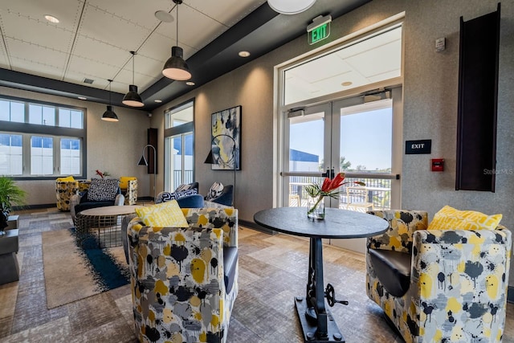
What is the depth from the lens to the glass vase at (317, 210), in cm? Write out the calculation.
Opposite edges: (315, 197), (315, 219)
Physical size parallel to the image plane ≈ 17.2 cm
Apparent size = 219 - 197 = 22 px
Focal length ≈ 240 px
Distance = focal length × physical size / apparent size = 240 × 17.2 / 22 = 187.6 cm
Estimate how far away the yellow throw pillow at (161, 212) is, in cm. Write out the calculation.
Opposite edges: (141, 221), (183, 212)
Physical size parallel to the image plane ≈ 31.6 cm
Apparent size = √((183 - 141)² + (221 - 212)²) = 43 px
Distance = focal length × physical size / apparent size = 240 × 31.6 / 43 = 176.4 cm
